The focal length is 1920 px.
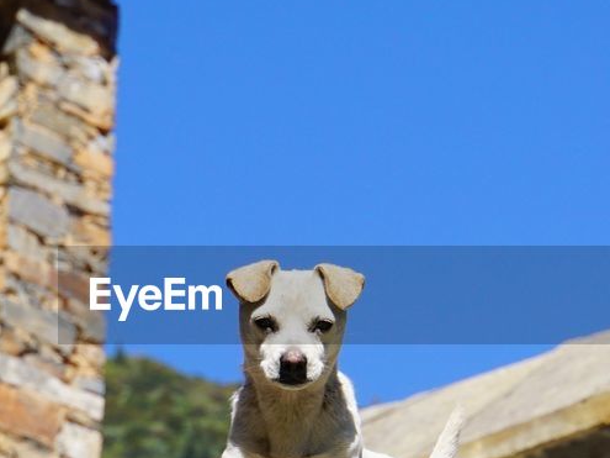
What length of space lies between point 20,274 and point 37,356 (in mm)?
446

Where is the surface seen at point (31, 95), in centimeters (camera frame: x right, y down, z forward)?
(-149, -72, 1046)

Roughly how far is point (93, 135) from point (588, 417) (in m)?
4.89

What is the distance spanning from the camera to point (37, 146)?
411 inches

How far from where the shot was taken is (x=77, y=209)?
1060 centimetres

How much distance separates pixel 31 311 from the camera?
33.6 feet

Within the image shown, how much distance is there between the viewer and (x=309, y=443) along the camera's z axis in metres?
4.79

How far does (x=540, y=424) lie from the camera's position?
6626 millimetres

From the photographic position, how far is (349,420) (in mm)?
4846

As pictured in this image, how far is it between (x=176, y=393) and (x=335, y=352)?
102 ft

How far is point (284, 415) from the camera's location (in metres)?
4.81

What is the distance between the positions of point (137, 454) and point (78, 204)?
20.8 m

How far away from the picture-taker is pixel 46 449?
10.1 metres

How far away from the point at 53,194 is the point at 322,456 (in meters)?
5.93

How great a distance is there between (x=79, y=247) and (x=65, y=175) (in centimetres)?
40

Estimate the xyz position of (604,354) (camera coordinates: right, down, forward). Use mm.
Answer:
(1122, 471, 7190)

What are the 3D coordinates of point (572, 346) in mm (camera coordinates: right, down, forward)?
(1093, 478, 7838)

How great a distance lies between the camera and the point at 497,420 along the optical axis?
6.90m
